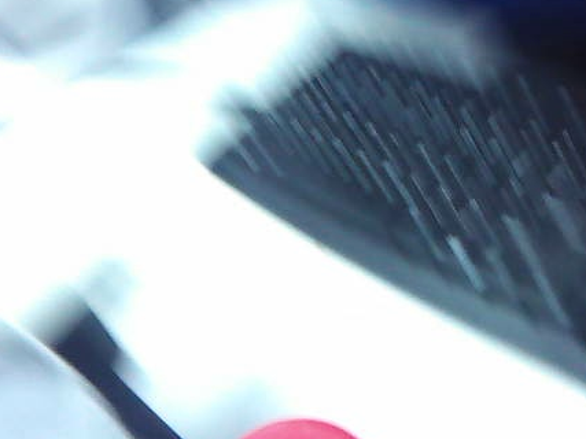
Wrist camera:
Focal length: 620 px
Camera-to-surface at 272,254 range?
14.5 in.
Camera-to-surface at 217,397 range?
12.1 in.
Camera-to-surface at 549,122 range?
12.9 in.
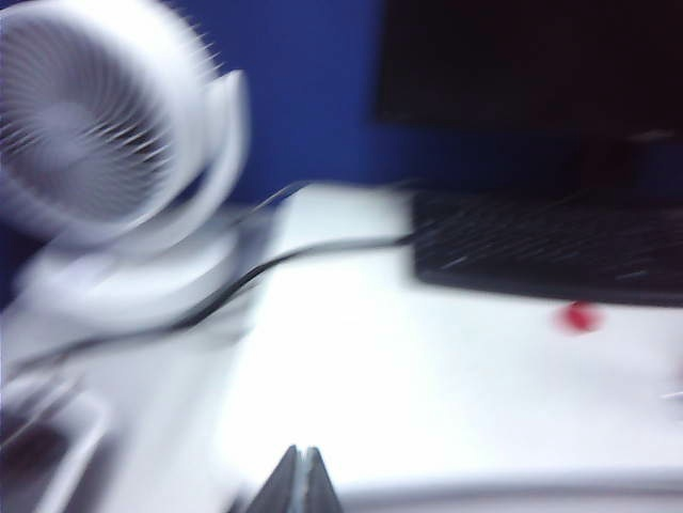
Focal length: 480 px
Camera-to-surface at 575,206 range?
23.7 in.
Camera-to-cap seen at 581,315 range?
18.4 in.
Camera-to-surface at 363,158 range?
27.4 in.
